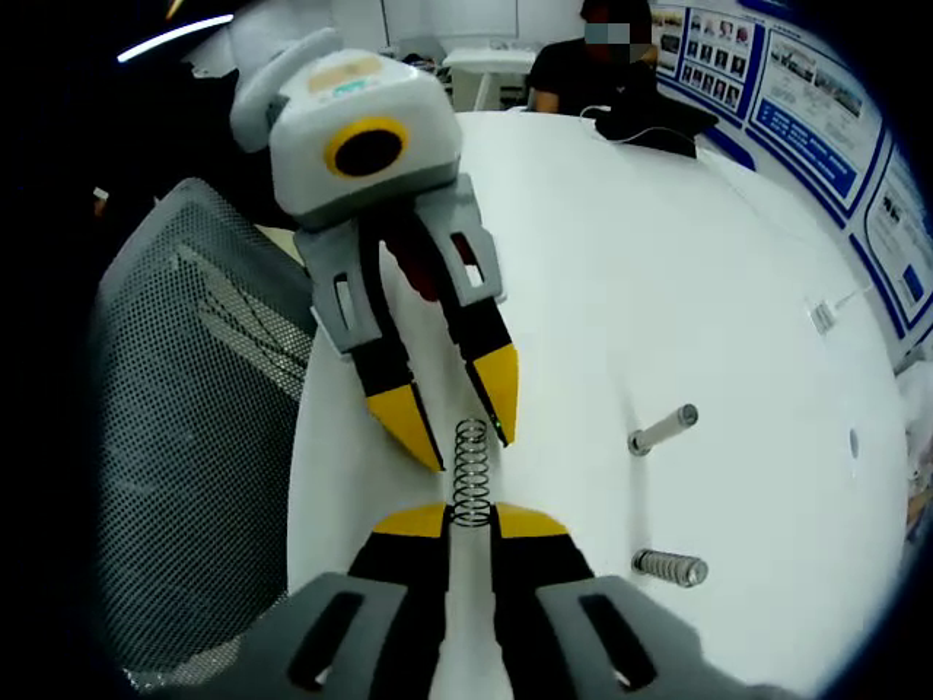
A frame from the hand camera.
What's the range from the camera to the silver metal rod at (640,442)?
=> 159 mm
